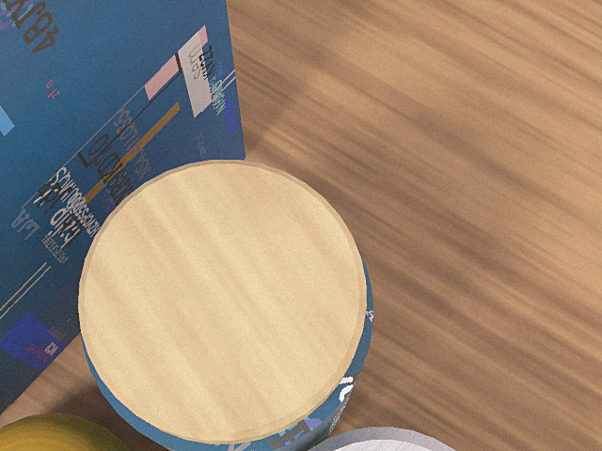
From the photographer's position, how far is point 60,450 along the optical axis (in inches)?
13.10

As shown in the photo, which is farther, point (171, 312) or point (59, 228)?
point (59, 228)

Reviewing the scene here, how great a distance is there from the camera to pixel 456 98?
43.5 centimetres

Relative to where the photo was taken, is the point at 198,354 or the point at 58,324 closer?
the point at 198,354

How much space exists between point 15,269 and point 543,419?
21.5 centimetres

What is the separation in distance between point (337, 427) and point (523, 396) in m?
0.08

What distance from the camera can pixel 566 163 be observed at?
426 millimetres

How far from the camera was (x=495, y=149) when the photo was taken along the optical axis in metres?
0.43

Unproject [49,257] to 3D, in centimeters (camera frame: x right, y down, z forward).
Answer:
(-8.2, 1.1, 32.2)

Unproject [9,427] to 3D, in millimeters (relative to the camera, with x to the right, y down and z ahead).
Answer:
(-102, 71, 347)

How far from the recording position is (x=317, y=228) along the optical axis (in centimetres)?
25.9

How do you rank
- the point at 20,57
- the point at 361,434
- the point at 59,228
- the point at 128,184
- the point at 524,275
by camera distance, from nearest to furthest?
the point at 20,57
the point at 361,434
the point at 59,228
the point at 128,184
the point at 524,275

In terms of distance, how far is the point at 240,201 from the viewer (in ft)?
0.86

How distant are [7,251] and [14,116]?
2.48 inches

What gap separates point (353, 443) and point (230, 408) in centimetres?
5.3

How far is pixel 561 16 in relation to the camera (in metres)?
0.45

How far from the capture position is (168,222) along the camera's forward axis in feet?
0.85
